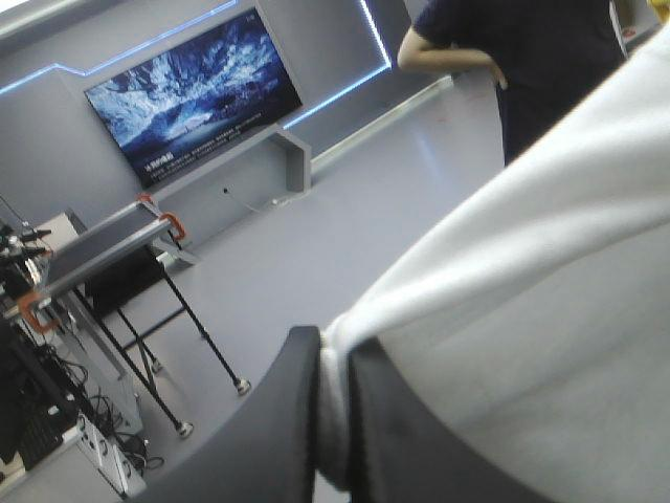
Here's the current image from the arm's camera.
Taking pixel (x=24, y=367) as the closer one, how much farther is pixel (x=235, y=184)?
Options: 18 ft | 33 ft | 9 ft | 63 ft
9 ft
Is pixel (x=202, y=79) in excess of 30 ft from the lens?
Options: Yes | No
No
Depth to pixel (x=210, y=322), please.
Options: 51 ft | 31 ft | 20 ft | 12 ft
12 ft
